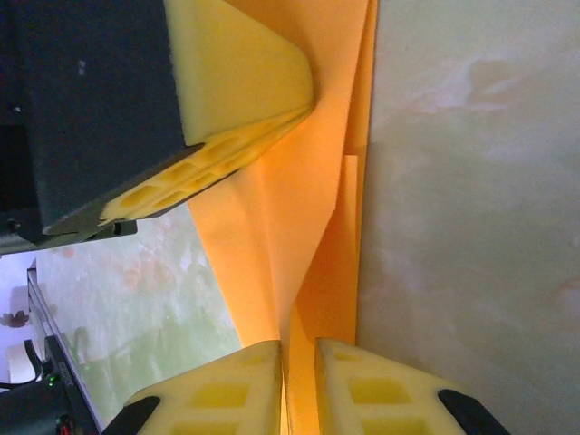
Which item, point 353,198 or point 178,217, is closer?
point 353,198

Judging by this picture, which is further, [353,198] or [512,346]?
[353,198]

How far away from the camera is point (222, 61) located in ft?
0.243

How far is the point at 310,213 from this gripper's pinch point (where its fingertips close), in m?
0.038

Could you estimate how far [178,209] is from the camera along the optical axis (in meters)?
0.162

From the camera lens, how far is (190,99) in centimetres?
6.9

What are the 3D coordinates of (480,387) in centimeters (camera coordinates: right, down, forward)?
(3.8, 3.4, 7.0)

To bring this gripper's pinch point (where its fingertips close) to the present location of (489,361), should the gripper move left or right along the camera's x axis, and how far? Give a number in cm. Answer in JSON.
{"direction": "right", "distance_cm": 3.7}

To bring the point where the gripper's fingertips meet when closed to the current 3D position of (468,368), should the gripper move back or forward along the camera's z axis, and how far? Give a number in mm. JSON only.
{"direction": "back", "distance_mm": 22}

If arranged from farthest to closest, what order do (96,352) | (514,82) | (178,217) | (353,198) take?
1. (96,352)
2. (178,217)
3. (353,198)
4. (514,82)

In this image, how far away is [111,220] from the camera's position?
0.304 ft

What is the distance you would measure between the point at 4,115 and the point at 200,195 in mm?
70

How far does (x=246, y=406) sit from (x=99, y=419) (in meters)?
0.319

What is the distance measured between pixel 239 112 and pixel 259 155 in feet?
0.111

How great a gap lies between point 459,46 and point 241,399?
0.275 ft

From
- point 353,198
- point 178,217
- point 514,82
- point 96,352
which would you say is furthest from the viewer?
point 96,352

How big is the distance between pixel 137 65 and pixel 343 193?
0.053 m

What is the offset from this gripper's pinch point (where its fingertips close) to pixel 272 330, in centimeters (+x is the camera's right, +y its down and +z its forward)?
(-0.8, 0.1, 2.3)

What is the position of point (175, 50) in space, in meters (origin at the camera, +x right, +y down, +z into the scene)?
(-0.023, -0.033, 0.069)

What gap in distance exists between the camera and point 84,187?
2.73 inches

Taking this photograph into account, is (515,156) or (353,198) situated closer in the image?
(515,156)

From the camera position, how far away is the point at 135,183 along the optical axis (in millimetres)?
74

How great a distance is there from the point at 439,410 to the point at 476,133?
1.98 inches

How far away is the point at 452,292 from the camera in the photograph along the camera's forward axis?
7.3 cm

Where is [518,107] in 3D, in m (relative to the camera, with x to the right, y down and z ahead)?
(0.040, -0.020, 0.062)

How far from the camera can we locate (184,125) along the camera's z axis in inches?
2.73

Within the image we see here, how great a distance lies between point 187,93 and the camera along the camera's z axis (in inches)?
2.73
